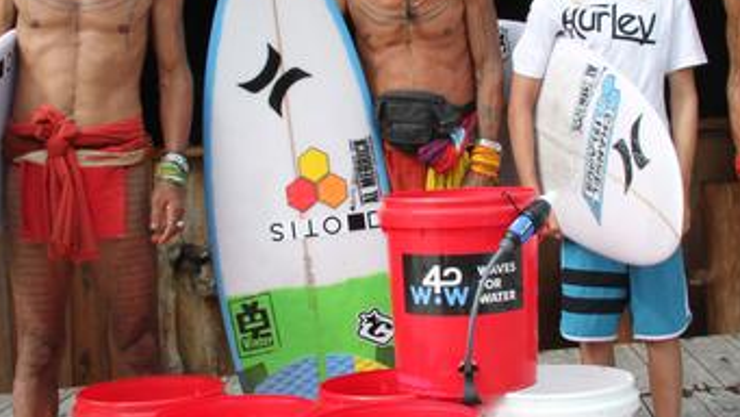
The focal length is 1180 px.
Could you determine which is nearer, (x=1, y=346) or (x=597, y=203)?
(x=597, y=203)

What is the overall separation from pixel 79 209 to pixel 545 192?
3.94ft

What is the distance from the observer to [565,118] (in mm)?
2977

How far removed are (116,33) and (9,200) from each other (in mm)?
529

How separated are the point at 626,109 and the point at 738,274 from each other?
3251 mm

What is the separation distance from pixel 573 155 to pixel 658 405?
0.69 meters

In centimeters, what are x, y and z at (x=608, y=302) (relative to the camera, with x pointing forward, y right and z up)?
(306, 62, -25)

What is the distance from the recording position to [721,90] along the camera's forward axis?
288 inches

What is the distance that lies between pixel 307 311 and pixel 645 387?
153 centimetres

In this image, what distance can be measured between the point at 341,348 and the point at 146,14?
1120 millimetres

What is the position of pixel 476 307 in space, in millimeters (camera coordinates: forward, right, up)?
(2350, 212, -196)

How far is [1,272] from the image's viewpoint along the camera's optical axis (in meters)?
5.69

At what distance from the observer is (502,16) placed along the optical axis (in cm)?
655

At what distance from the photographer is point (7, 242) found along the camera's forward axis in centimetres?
318

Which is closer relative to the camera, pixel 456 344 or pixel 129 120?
pixel 456 344

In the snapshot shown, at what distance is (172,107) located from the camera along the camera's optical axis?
3.25 meters

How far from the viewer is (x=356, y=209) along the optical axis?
3.53m

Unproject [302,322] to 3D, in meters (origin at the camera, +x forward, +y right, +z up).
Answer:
(3.53, -0.20, -0.34)

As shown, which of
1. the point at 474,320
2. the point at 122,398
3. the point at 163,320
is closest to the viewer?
the point at 474,320

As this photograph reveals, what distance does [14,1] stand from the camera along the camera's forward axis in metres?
3.15

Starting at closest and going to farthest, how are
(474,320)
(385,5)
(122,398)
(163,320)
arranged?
(474,320), (122,398), (385,5), (163,320)

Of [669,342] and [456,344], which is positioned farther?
[669,342]

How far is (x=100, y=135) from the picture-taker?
3070mm
